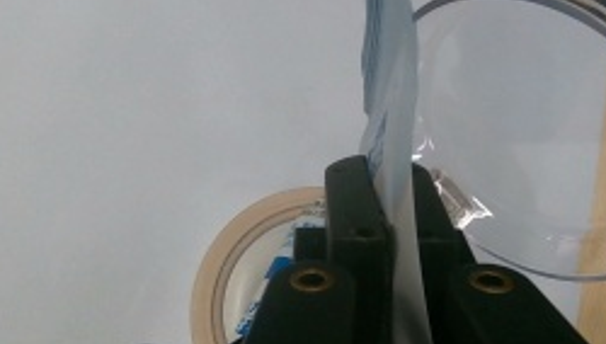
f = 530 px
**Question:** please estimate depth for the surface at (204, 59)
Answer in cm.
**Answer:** 28.2

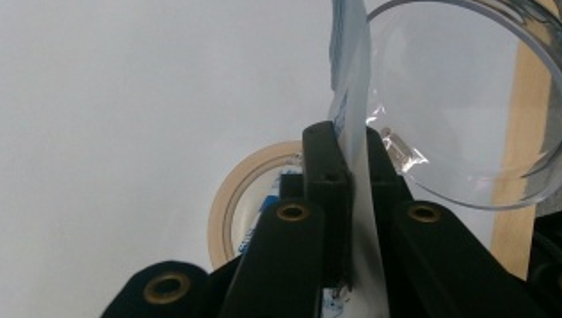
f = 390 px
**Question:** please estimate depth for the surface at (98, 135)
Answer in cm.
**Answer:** 26.0

